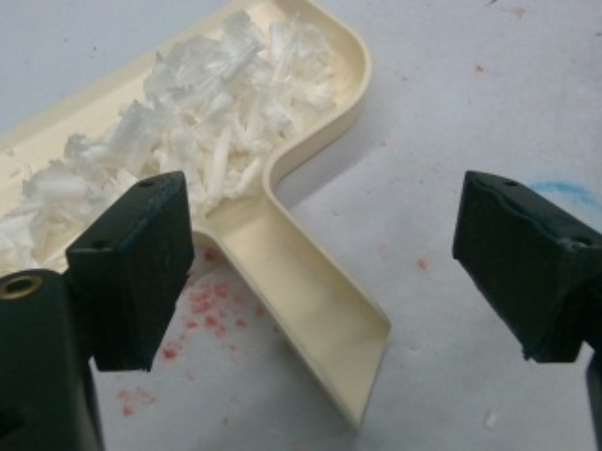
### Which is at less depth: pixel (168, 145) or pixel (574, 284)?
Of pixel (168, 145) and pixel (574, 284), the lower depth value goes to pixel (574, 284).

### Could you tell me how far apart pixel (508, 412) and pixel (411, 102) really are? No need to be exact.
From pixel (508, 412) to pixel (411, 102) it is 12 cm.

### Range to pixel (411, 102)? No need to be exact.
From where the picture was taken, pixel (411, 102) is about 18 cm away.

